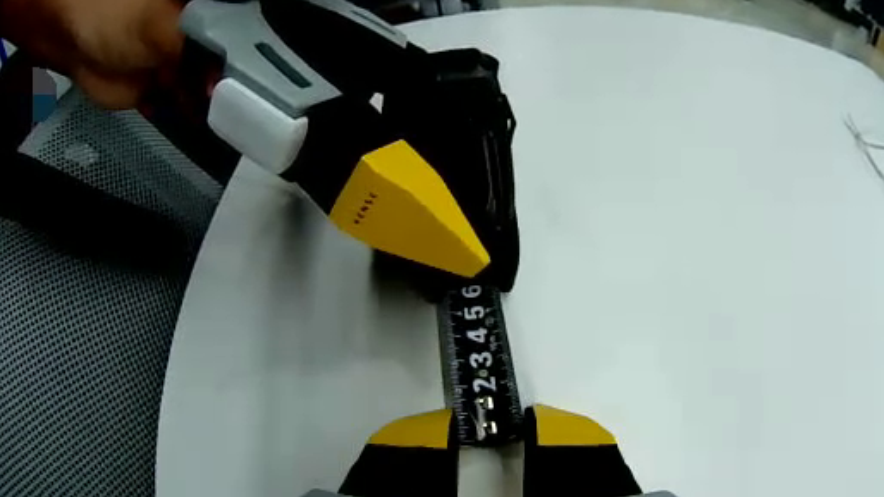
The tape measure at pixel (478, 370) — how wide is it in reality? [centimetres] Digits only.
2.5
what is distance of the tape measure at pixel (478, 370) to the camera
[centimetres] Digits only.
12.3
